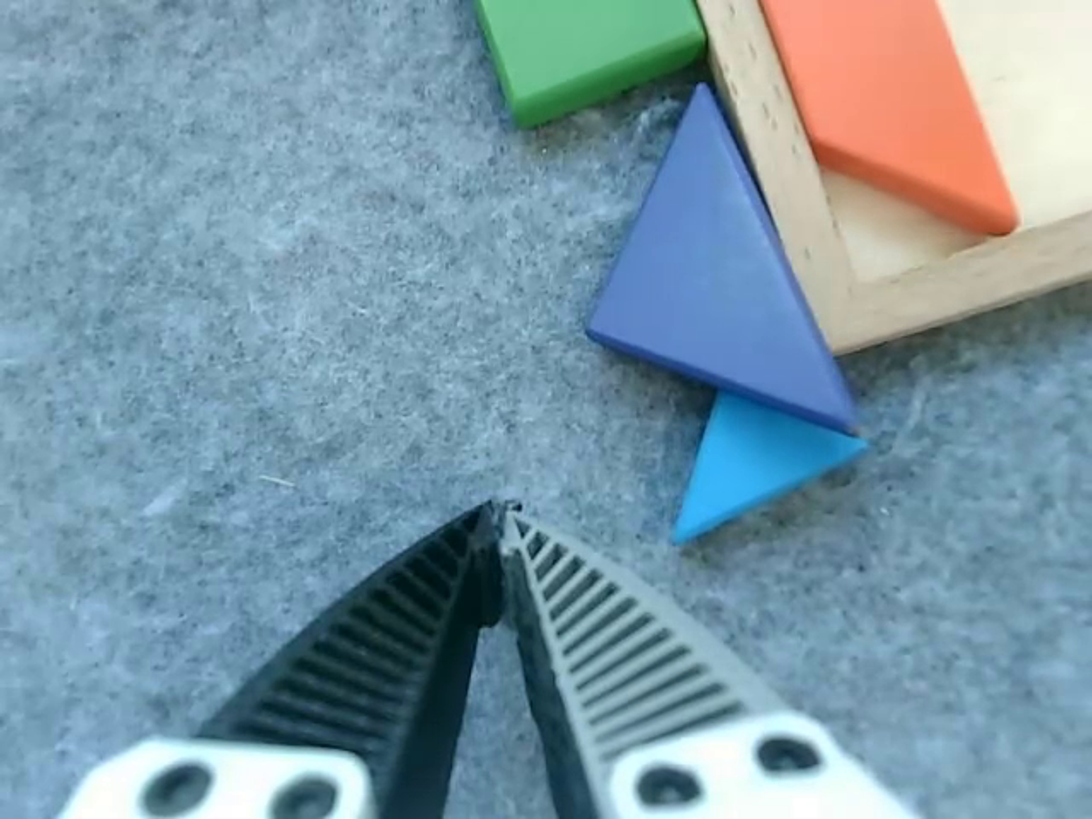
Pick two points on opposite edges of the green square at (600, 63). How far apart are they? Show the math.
True size ≈ 3.4 cm
Edge pixels: (495, 63), (690, 63)
Size in the image = 690 - 495 = 195 px
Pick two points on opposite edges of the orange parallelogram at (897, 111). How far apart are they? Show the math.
True size ≈ 2.5 cm
Edge pixels: (813, 144), (968, 85)
Size in the image = sqrt((968 - 813)^2 + (144 - 85)^2) = 166 px
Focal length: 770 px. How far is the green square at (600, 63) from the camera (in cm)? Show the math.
Distance from the camera = focal length * true size / size in the image = 770 * 3.4 / 195 = 13.4 cm
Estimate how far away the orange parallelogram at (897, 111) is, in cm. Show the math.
Distance from the camera = focal length * true size / size in the image = 770 * 2.5 / 166 = 11.6 cm
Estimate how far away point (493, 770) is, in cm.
13.3
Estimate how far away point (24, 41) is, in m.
0.163
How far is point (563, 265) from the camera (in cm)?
14.0
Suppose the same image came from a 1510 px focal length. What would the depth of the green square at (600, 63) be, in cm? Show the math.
Distance from the camera = focal length * true size / size in the image = 1510 * 3.4 / 195 = 26.3 cm
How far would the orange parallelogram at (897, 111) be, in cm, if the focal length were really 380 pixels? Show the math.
Distance from the camera = focal length * true size / size in the image = 380 * 2.5 / 166 = 5.7 cm
